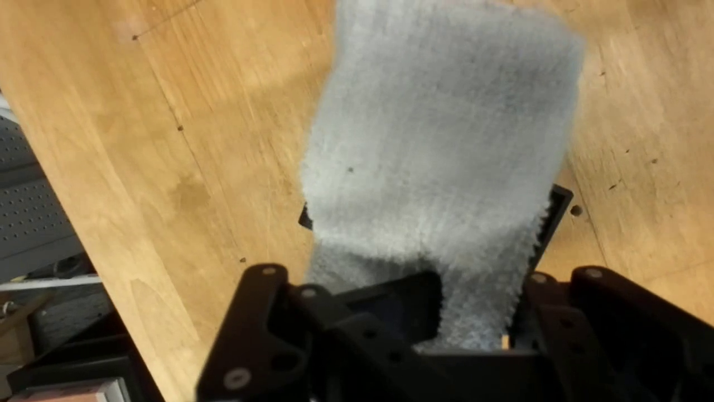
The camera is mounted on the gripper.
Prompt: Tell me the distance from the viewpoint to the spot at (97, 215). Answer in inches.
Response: 16.0 inches.

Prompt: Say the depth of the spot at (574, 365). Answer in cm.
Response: 8.0 centimeters.

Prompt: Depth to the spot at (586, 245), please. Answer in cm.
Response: 35.6 centimeters.

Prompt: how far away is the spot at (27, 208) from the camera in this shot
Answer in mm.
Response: 988 millimeters.

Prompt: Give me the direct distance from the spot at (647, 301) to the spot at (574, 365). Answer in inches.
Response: 1.9 inches.

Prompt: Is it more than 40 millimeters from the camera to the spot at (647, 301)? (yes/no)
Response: Yes.

